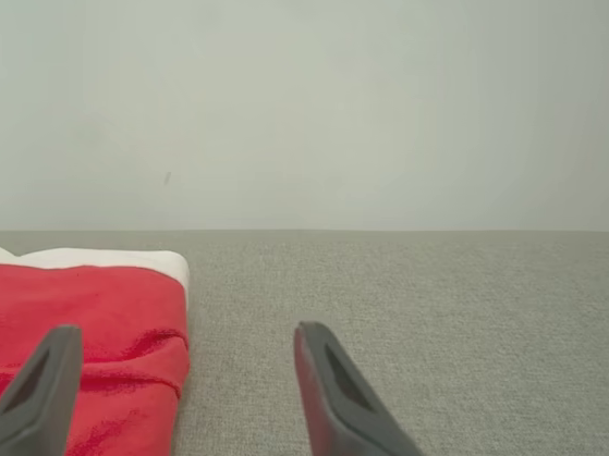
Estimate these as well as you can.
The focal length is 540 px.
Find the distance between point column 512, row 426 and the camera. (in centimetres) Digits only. 24.0
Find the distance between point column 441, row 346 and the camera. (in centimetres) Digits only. 29.2
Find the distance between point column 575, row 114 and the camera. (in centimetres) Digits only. 59.7
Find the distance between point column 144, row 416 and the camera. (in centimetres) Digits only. 18.8
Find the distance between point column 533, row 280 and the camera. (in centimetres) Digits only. 37.7
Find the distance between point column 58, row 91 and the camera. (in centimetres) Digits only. 55.6
